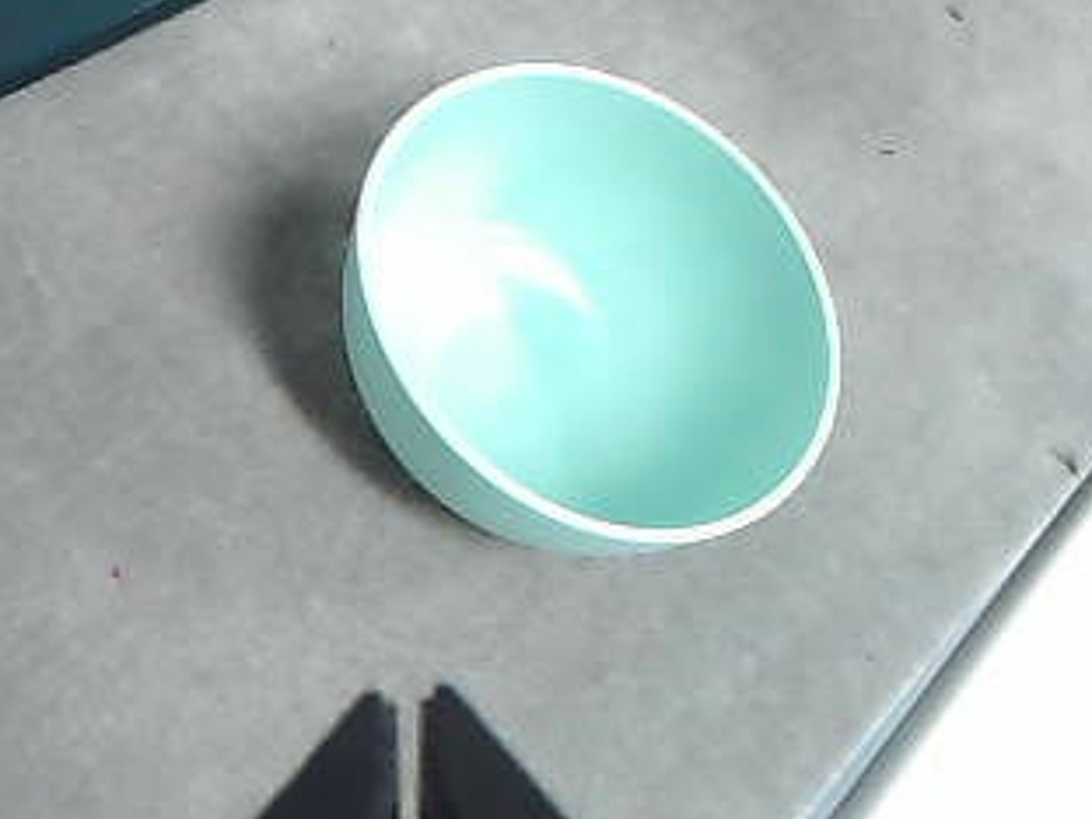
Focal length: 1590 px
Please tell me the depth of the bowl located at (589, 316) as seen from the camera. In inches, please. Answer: 16.4 in.
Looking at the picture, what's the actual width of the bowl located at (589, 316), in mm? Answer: 118 mm.
